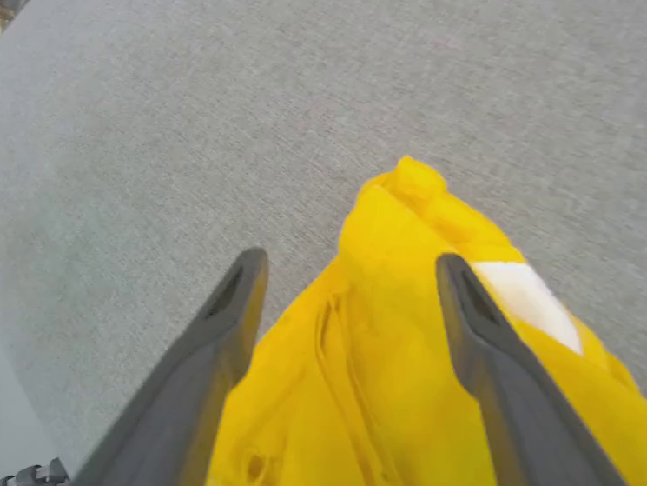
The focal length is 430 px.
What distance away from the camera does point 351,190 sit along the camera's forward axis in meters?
0.18

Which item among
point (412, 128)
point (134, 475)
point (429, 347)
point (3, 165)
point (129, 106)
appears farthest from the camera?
point (3, 165)

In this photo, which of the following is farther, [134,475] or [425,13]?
[425,13]

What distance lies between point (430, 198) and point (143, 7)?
0.878 ft

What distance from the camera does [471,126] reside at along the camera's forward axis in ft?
0.56

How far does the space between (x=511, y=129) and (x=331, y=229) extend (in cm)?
8.3

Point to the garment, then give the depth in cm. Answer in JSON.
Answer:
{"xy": [378, 362], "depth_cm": 13.7}

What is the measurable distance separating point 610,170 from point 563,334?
65 millimetres

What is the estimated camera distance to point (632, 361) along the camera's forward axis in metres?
0.13

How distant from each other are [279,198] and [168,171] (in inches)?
2.95

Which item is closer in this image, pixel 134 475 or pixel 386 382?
pixel 134 475

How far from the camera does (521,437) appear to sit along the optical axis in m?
0.06

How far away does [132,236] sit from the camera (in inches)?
9.20

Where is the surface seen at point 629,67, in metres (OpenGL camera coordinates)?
(0.117, 0.067, -0.156)

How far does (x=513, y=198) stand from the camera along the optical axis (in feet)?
0.52

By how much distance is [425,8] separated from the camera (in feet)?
0.66

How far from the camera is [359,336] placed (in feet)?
0.48

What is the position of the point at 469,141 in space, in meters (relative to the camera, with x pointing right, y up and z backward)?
(0.059, 0.041, -0.170)
